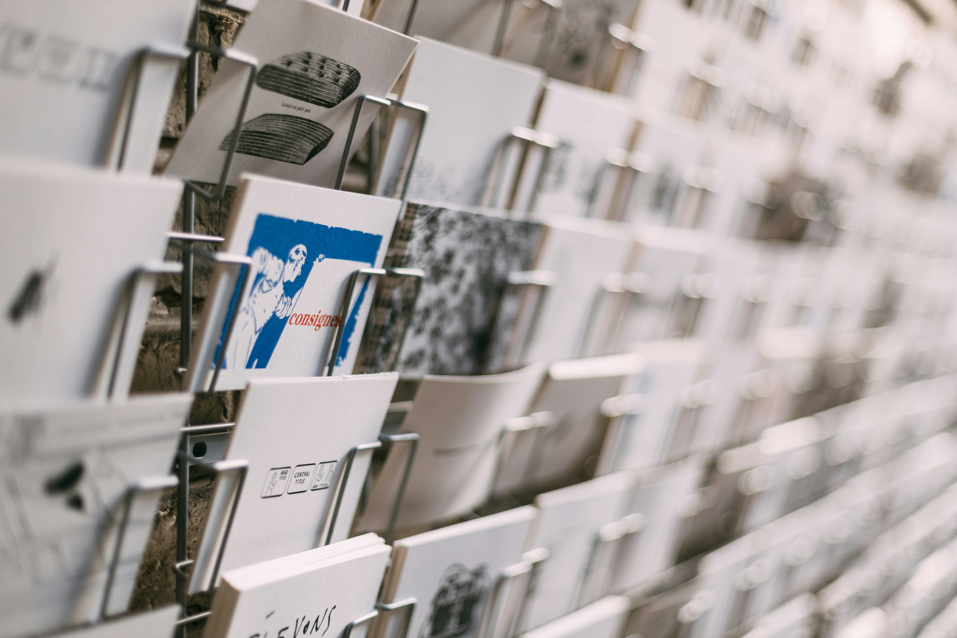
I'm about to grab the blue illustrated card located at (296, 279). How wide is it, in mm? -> Looks like 88 mm.
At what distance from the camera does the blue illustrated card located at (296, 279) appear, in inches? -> Somewhere near 19.0 in.
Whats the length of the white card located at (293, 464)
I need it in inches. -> 6.4 in, roughly.
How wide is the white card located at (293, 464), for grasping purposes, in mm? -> About 89 mm.
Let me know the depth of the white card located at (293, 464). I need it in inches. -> About 20.1 in from the camera.
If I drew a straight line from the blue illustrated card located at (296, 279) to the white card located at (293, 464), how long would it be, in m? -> That's roughly 0.115 m.
